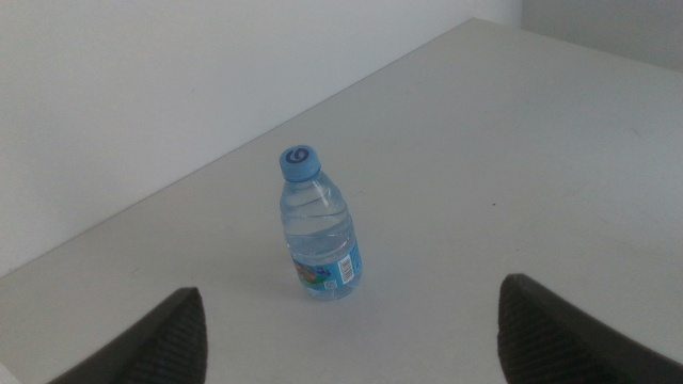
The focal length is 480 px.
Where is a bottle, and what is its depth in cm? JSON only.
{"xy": [319, 230], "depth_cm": 41.3}
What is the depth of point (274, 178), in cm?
65.3
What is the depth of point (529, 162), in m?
0.582
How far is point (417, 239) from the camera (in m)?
0.520
